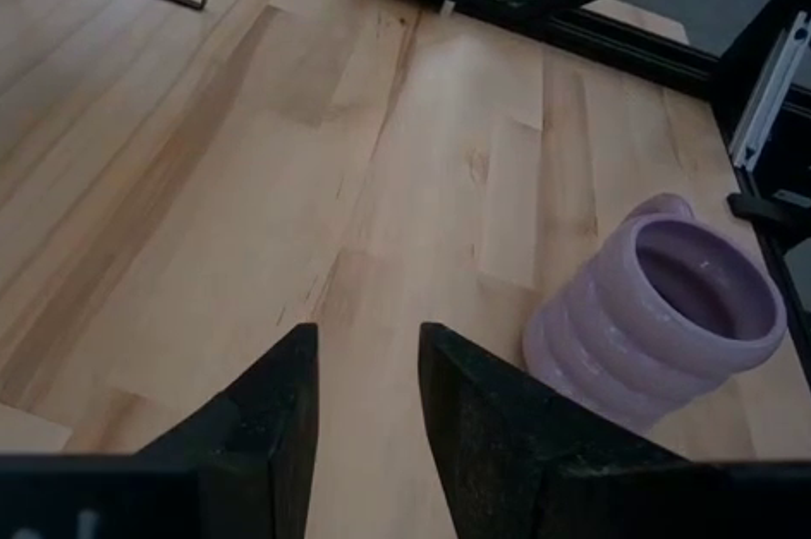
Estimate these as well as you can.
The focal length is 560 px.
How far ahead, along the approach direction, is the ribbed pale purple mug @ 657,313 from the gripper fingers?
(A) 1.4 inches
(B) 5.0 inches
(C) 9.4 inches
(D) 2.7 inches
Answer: B
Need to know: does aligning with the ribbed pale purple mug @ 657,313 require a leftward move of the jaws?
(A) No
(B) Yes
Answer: A
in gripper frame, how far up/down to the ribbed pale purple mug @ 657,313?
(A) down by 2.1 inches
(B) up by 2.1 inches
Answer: A
